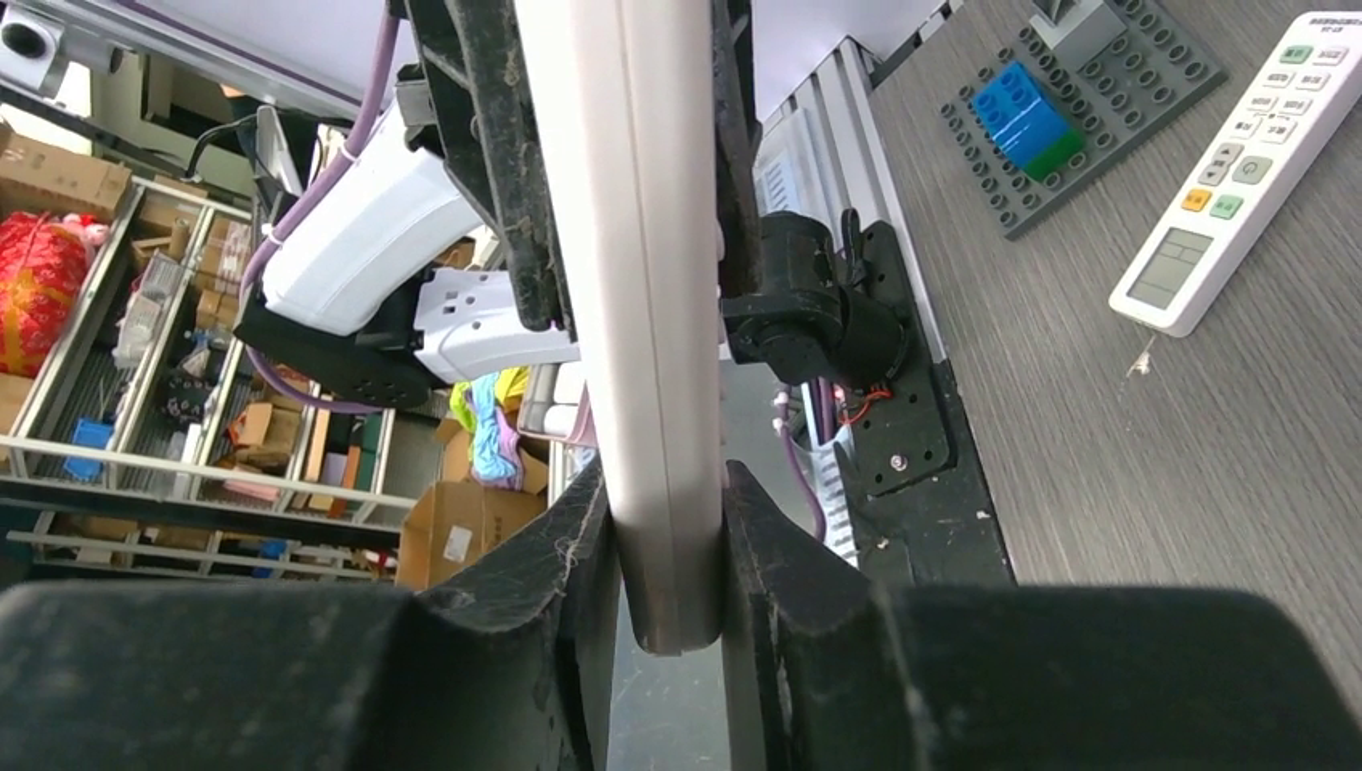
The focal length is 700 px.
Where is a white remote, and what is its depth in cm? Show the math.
Pixel: (1303, 92)
Endpoints: (1211, 143), (1287, 196)
Size in pixels = sqrt((1287 - 1211)^2 + (196 - 143)^2) = 93 px
Real size: about 4.0 cm
Depth = focal length * real size / size in pixels = 700 * 4.0 / 93 = 30.1 cm
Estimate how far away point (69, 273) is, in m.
3.075
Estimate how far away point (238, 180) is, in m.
3.684
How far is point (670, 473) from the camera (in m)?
0.098
